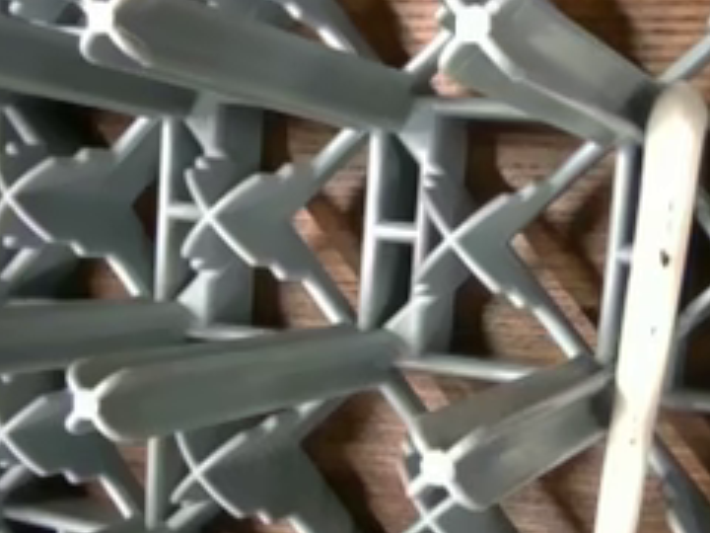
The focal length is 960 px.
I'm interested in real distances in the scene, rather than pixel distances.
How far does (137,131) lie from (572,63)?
0.134 meters

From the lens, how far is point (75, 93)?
198 mm

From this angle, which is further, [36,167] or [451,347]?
[36,167]

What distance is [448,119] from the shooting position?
197 millimetres

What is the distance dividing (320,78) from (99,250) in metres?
0.086

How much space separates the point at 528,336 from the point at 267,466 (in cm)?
6.3

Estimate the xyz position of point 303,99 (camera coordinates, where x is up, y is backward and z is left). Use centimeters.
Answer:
(2.8, -16.8, 0.8)

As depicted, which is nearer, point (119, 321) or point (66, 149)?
point (119, 321)

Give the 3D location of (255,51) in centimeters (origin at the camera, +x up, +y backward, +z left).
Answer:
(3.2, -15.3, 1.4)

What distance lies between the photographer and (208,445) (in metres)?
0.203

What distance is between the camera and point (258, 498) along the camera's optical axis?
0.205m

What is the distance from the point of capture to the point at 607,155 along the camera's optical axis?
193 mm

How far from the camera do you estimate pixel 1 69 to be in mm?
182

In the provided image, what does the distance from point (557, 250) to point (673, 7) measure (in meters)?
0.054

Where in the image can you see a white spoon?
[646, 371]

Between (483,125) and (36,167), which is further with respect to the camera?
(36,167)

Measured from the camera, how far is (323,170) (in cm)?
20.9

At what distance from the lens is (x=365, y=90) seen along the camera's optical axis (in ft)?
0.597
